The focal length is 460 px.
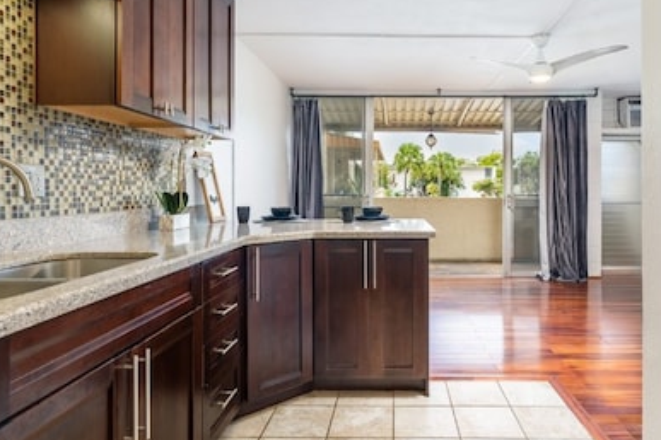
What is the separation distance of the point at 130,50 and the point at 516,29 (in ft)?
9.28

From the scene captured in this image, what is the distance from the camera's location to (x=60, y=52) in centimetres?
188

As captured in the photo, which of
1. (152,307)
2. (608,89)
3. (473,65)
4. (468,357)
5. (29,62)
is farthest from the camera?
(608,89)

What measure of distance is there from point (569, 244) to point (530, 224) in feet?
1.88

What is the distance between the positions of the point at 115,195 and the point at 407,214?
5350 mm

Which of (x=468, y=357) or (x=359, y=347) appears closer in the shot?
(x=359, y=347)

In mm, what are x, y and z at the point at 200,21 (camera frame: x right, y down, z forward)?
(-673, -1066, 2521)

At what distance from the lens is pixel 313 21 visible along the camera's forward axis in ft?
11.4

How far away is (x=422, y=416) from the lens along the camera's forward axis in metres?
2.35

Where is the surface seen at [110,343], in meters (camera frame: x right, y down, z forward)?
(-0.56, 0.31, 1.32)

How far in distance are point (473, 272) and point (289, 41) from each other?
390 cm

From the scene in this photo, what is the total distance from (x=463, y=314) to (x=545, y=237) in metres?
2.15

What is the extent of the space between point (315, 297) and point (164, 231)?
86cm

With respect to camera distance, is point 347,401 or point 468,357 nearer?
point 347,401

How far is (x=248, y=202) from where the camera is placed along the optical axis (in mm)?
4441

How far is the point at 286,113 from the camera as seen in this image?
5855mm

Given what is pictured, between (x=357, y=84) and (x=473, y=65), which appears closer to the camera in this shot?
(x=473, y=65)

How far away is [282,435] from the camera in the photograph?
89.2 inches

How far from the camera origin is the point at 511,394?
2.52m

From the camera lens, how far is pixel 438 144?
756 centimetres

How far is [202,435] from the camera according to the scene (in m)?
1.92

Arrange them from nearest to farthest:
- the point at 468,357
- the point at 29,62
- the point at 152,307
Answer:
the point at 152,307 < the point at 29,62 < the point at 468,357

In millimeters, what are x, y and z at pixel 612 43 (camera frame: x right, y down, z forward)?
(2478, -1552, 3670)
